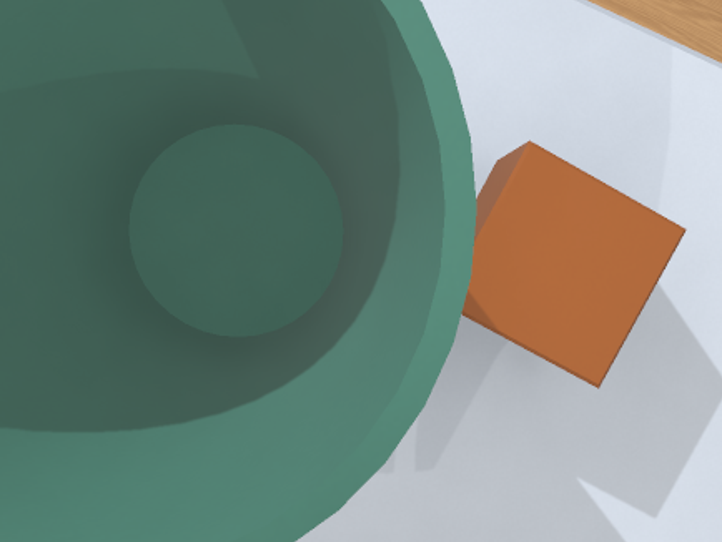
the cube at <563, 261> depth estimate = 14.0 cm.
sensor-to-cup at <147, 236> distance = 16.9 cm.
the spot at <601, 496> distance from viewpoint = 17.6 cm.
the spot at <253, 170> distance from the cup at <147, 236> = 2.7 cm.
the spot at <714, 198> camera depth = 17.4 cm.
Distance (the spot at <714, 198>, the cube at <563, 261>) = 5.9 cm.
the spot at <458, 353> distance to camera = 17.5 cm.
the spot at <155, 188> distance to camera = 16.9 cm.
